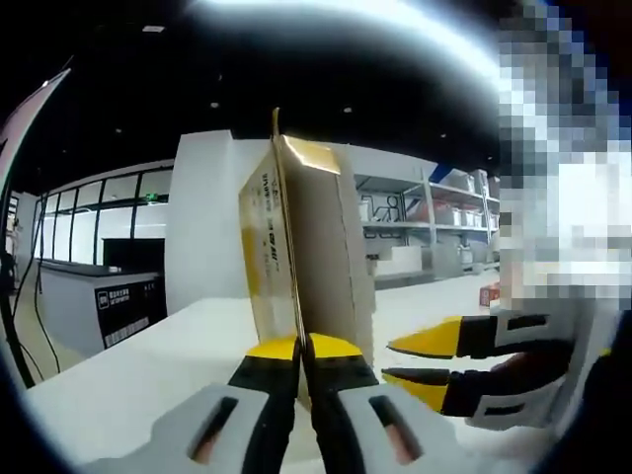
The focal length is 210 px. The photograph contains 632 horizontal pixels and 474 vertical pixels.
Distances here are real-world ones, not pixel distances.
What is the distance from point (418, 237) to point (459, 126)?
71.13 inches

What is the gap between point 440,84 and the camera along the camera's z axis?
1515mm

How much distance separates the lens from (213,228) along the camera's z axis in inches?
86.93

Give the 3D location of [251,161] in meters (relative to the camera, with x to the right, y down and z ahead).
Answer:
(-0.731, -0.963, 2.399)

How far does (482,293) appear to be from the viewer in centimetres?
40.0

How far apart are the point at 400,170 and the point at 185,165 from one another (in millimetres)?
2985

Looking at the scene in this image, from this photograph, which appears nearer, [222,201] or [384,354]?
[384,354]

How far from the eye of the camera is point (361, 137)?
265.4 cm

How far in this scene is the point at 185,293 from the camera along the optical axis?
6.710ft

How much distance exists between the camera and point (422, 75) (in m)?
1.475

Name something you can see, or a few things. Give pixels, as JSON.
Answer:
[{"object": "white table", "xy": [148, 365]}, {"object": "upright coffee pouch", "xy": [301, 247]}]

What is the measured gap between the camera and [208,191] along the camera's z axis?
224.3cm

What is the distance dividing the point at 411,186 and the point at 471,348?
8.531 feet

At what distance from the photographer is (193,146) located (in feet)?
7.421

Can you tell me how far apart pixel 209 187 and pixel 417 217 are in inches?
102.66

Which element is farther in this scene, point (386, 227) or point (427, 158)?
point (427, 158)

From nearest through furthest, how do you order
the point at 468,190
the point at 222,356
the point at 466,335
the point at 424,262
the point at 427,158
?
the point at 466,335 → the point at 222,356 → the point at 424,262 → the point at 468,190 → the point at 427,158

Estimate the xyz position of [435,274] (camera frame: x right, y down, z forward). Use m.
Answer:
(1.088, 0.300, 1.569)
